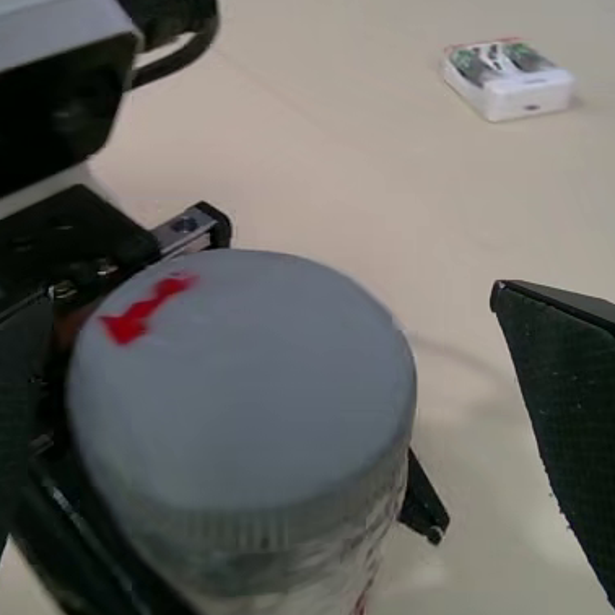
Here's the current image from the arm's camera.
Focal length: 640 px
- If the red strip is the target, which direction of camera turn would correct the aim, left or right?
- left
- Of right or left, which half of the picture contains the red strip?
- left
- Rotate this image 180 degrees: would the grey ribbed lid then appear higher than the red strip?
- yes
